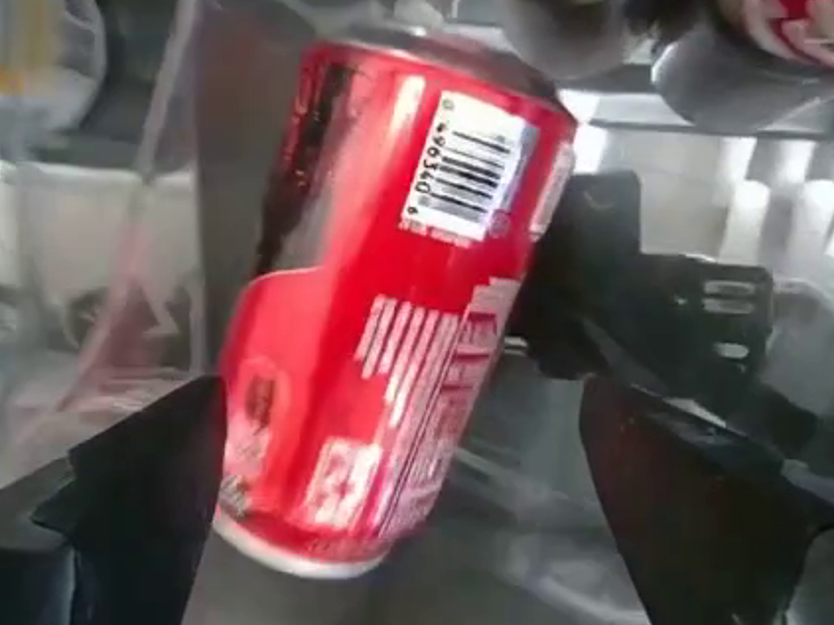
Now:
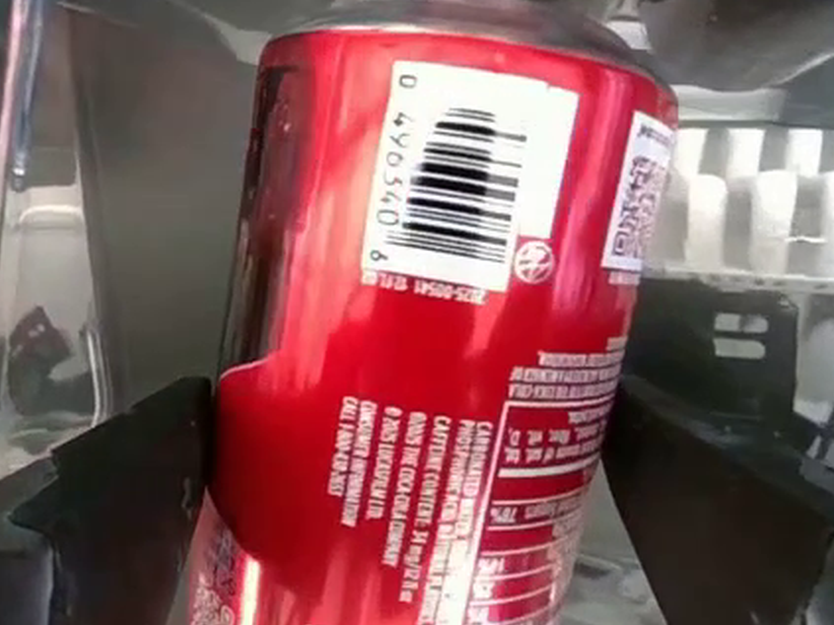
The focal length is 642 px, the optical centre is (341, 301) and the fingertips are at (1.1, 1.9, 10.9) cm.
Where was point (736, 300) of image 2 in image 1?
[727, 272]
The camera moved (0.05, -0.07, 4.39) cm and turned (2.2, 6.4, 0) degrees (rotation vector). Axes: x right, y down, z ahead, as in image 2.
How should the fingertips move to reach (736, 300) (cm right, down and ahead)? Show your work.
Match in image 1: (727, 272)
Lens distortion: small
Corrected for the turn = (727, 272) rotated by (-2.2, -6.4, 0) degrees = (635, 298)
Disparity in x = 635 - 736 = -101 px
Pixels from centre = 635 - 341 = 294 px
Depth = (focal length * move right - pixels from centre * move ahead) / disparity = (642 * 0.05 - 294 * 4.39) / (-101) = (32.1 - 1290.66) / (-101) = -1258.56 / (-101) = 12.5 cm
Right of the camera = (x - centre x) * depth / focal length = (736 - 341) * 12.5 / 642 = 7.7 cm
Down from the camera = (y - centre y) * depth / focal length = (300 - 301) * 12.5 / 642 = 0.0 cm
From the fingertips = (right, down, depth) - fingertips = (7.7, 0.0, 12.5) - (1.1, 1.9, 10.9) = (6.6, -1.9, 1.6) cm
Would closing now pinch that exact spot? no
